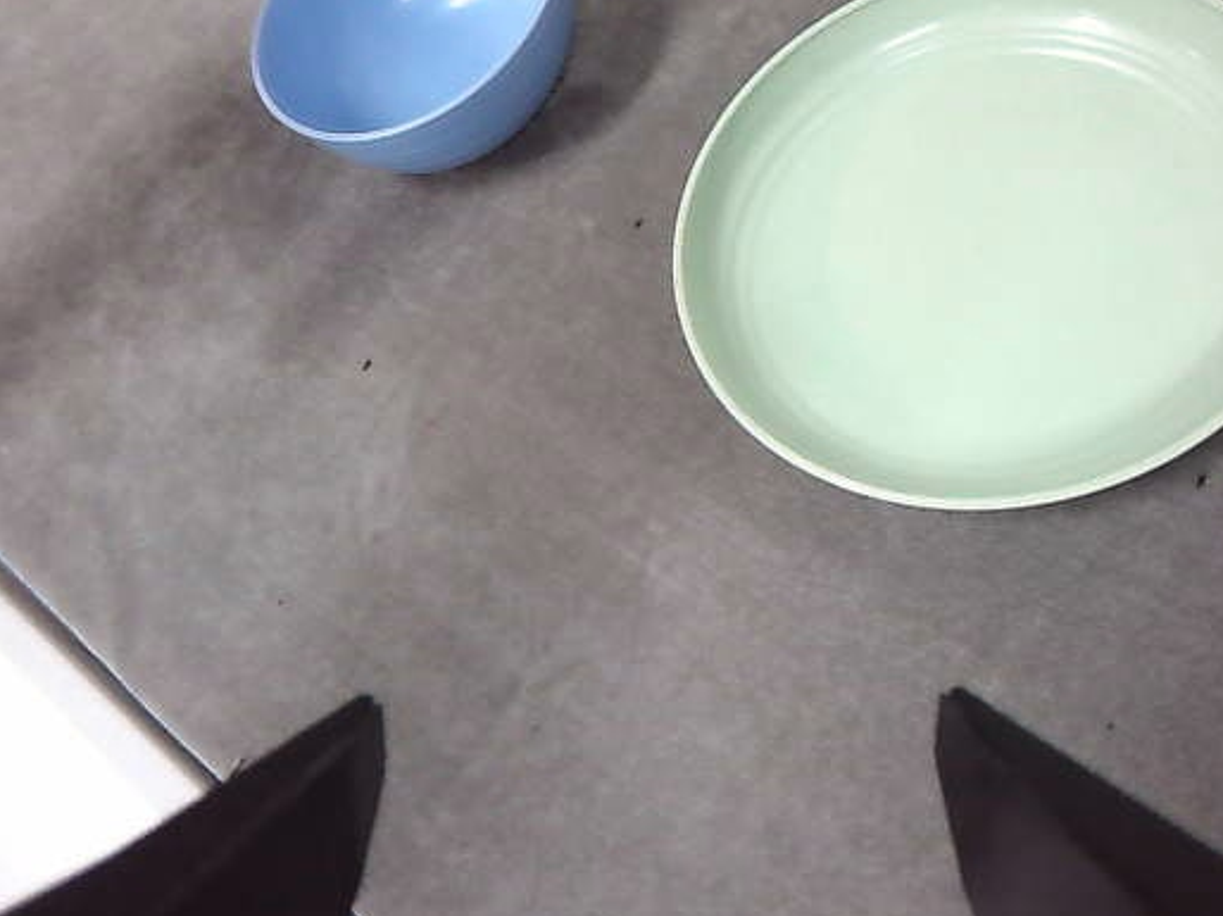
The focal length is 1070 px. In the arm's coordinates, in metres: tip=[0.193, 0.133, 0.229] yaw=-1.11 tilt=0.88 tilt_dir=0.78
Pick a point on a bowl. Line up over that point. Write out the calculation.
Bowl: pixel (419, 27)
Spot straight below the gripper: (922, 886)
Error right in the picture ≈ -0.180 m
Error up in the picture ≈ 0.362 m
Picture right, in the arm's axes = (cos(yaw), sin(yaw)) = (cos(-1.11), sin(-1.11)) = (0.445, -0.896)
Picture up, in the arm's axes = (-sin(yaw), cos(yaw)) = (0.896, 0.445)
Move = error right × picture right + error up × picture up = -0.180 × (0.445, -0.896) + 0.362 × (0.896, 0.445) = (0.244, 0.322) m
Goal = tip + move = (0.193, 0.133) + (0.244, 0.322) = (0.437, 0.455) m
Distance to move = √(0.244² + 0.322²) = 0.404 m
Already lined up (within 0.02 m)? 0.404 ≥ 0.02, so no
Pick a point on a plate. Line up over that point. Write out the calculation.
Plate: pixel (1010, 224)
Spot straight below the gripper: (922, 886)
Error right in the picture ≈ 0.052 m
Error up in the picture ≈ 0.205 m
Picture right, in the arm's axes = (cos(yaw), sin(yaw)) = (cos(-1.11), sin(-1.11)) = (0.445, -0.896)
Picture up, in the arm's axes = (-sin(yaw), cos(yaw)) = (0.896, 0.445)
Move = error right × picture right + error up × picture up = 0.052 × (0.445, -0.896) + 0.205 × (0.896, 0.445) = (0.207, 0.045) m
Goal = tip + move = (0.193, 0.133) + (0.207, 0.045) = (0.400, 0.178) m
Distance to move = √(0.207² + 0.045²) = 0.212 m
Already lined up (within 0.02 m)? 0.212 ≥ 0.02, so no
